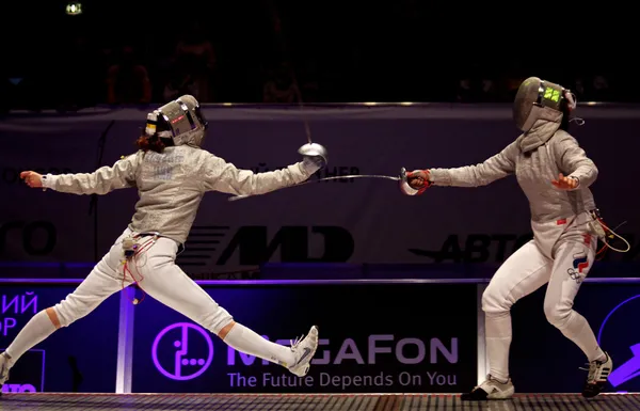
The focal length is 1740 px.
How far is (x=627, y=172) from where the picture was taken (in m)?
12.1

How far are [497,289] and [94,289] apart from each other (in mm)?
1799

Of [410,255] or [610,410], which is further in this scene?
[410,255]

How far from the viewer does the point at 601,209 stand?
12219mm

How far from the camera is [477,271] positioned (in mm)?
11047

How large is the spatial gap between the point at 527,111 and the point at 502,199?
4.52m

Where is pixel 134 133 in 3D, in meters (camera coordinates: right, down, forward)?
(-1.32, -0.51, 12.44)

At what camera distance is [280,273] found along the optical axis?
35.3ft

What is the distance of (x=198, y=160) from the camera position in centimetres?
777

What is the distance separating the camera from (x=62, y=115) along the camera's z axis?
12477mm

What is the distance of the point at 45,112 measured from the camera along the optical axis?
12461mm

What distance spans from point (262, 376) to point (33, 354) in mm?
1270

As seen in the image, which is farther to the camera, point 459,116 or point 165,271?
point 459,116

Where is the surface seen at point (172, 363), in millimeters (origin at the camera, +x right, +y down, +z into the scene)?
(-780, 834, 9195)

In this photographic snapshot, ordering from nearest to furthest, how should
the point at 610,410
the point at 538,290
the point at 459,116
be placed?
the point at 610,410, the point at 538,290, the point at 459,116

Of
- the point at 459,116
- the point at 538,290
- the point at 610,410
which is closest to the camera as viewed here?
the point at 610,410

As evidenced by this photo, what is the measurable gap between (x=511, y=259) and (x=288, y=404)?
1.22 meters

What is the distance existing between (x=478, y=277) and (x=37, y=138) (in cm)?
352

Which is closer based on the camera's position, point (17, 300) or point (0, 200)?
point (17, 300)

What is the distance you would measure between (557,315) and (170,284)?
1.68 m

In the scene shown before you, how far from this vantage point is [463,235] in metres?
12.4

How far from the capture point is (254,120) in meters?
12.3

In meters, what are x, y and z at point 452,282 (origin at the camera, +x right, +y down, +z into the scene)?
(0.70, 0.40, 9.14)
